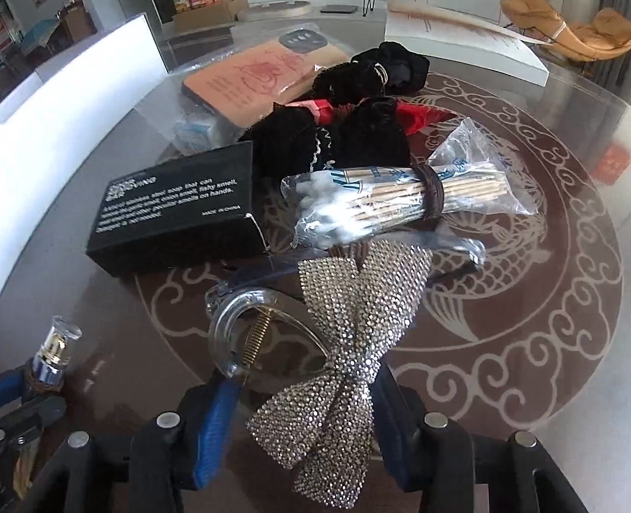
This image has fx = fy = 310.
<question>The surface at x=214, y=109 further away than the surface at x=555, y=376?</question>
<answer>Yes.</answer>
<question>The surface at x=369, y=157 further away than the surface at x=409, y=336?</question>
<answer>Yes.</answer>
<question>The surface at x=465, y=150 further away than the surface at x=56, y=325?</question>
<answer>Yes.</answer>
